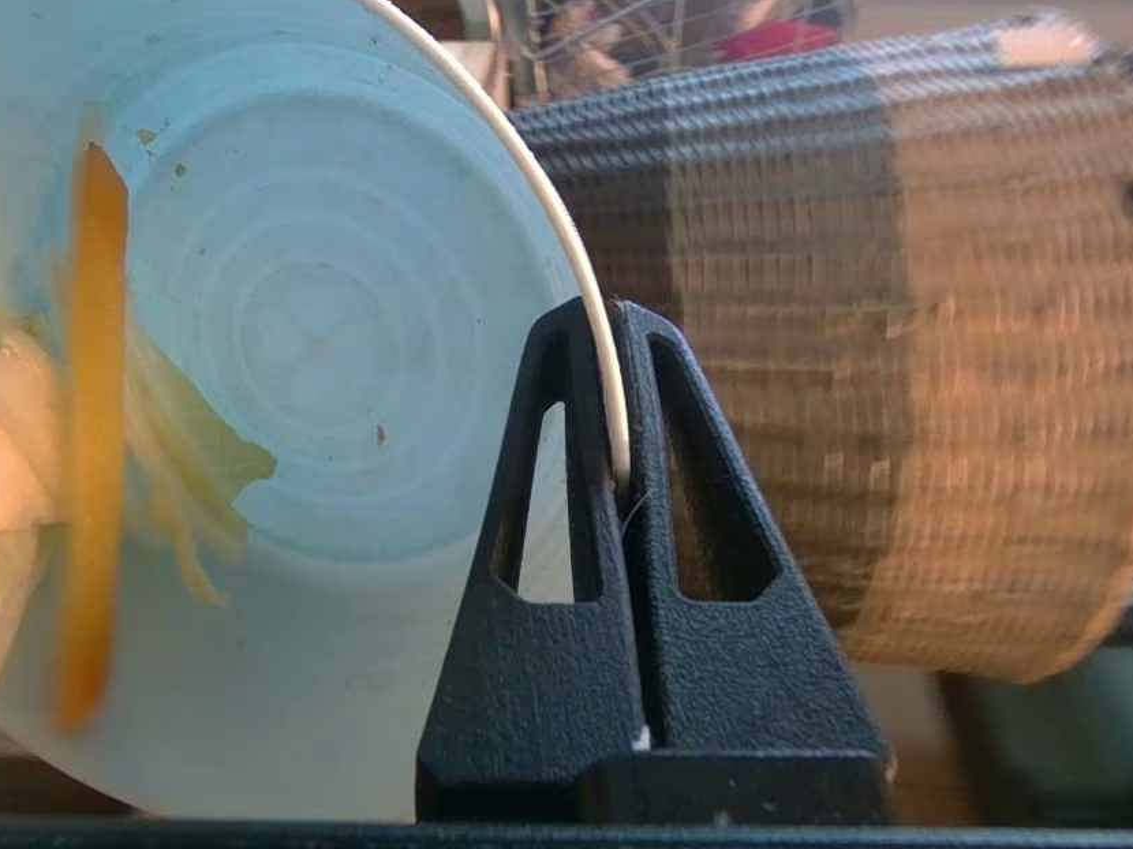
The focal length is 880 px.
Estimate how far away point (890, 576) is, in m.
0.493
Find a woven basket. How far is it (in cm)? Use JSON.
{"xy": [886, 329], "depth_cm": 47.1}
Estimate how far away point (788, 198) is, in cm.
49.6
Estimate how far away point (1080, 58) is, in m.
0.480
